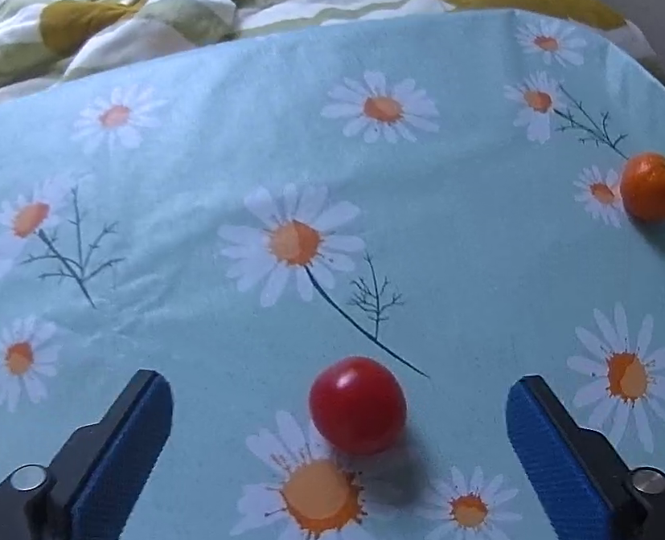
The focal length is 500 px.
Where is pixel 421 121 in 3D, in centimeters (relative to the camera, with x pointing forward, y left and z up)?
(25.0, -4.7, 7.8)

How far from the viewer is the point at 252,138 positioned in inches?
9.39

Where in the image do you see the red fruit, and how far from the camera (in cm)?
(358, 407), 14.9 cm

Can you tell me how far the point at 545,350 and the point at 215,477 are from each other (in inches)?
5.32

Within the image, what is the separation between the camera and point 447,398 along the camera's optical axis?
176 millimetres

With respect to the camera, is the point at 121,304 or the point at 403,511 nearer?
the point at 403,511

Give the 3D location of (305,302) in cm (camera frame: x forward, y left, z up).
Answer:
(19.4, 1.1, -1.3)

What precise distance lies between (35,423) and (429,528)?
0.150 metres

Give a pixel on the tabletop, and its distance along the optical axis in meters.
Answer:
(201,141), 0.236 meters

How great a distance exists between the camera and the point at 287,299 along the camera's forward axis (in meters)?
0.195

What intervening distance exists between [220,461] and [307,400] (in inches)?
1.51

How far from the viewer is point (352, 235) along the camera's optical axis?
21.2 cm

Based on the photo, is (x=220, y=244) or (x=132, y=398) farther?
(x=220, y=244)

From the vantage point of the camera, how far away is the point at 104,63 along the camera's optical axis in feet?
1.471

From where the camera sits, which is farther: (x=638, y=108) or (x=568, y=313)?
(x=638, y=108)

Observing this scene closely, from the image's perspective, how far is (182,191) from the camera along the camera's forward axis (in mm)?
220

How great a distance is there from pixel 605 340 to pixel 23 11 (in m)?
0.773

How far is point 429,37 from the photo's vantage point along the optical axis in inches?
11.56

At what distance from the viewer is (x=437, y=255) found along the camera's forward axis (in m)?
0.208
